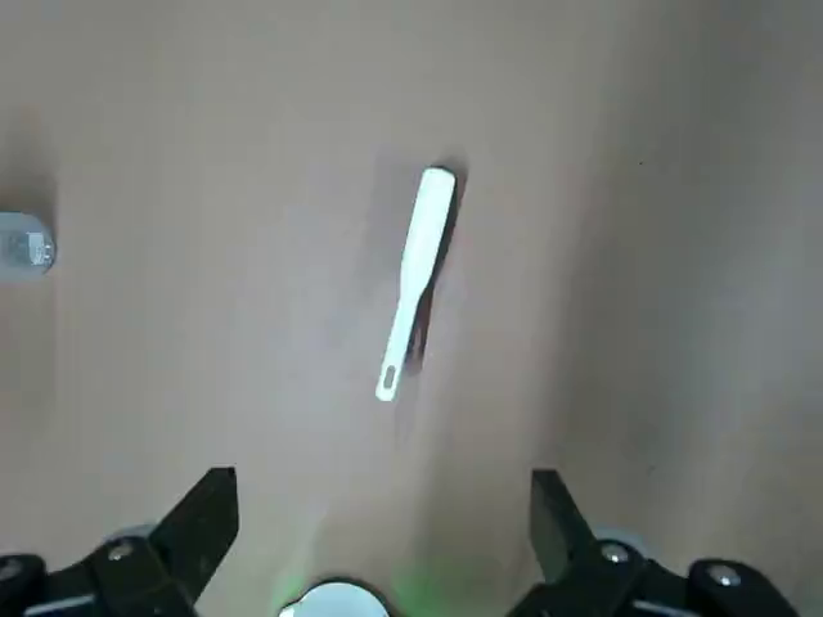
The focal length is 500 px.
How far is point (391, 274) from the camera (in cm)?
64.2
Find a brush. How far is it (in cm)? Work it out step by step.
Pixel: (414, 277)
Opposite edges: (383, 400), (441, 169)
Span in pixels = √((441 - 383)² + (400 - 169)²) = 238 px
Physical span ≈ 27.3 cm
Depth = focal length × physical span / span in pixels = 500 × 27.3 / 238 = 57.4 cm
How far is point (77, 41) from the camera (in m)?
0.63
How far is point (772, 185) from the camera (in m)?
0.58
